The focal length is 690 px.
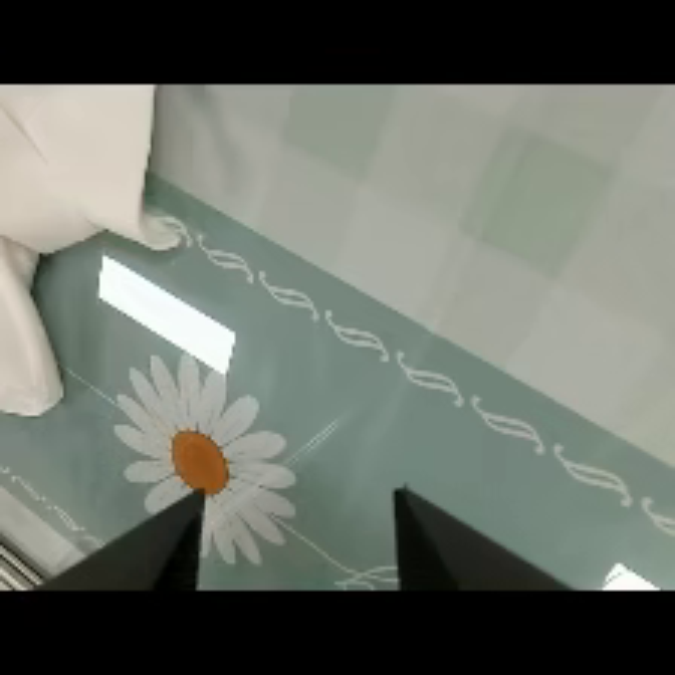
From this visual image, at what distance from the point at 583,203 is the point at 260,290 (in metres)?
0.139

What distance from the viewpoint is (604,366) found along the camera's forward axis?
241 millimetres

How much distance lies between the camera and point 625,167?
21.3 centimetres

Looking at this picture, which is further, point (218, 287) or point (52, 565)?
point (52, 565)

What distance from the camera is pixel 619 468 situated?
25.5cm

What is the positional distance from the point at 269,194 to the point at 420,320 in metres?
0.081

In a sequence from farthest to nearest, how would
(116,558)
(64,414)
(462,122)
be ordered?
(64,414) → (462,122) → (116,558)

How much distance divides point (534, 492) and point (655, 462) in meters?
0.047

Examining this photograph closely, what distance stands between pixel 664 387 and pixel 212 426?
8.36 inches

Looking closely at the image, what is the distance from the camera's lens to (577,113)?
213 millimetres

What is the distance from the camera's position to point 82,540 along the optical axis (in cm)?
48.3

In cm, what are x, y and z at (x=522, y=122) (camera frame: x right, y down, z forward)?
(7.4, -8.1, 22.2)

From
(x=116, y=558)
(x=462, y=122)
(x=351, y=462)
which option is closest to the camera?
(x=116, y=558)

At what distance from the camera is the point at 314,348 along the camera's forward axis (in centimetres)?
30.5

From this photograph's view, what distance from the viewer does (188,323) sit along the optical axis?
34.3 cm

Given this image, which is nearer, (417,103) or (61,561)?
(417,103)

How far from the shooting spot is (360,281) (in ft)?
0.913

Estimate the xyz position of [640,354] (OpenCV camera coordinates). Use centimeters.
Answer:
(11.7, -0.7, 23.4)

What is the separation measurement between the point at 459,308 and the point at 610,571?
121 mm

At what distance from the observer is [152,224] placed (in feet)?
1.047

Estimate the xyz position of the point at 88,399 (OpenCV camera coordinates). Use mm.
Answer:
(-122, 15, 414)

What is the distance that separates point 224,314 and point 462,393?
0.118m

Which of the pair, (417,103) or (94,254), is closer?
(417,103)
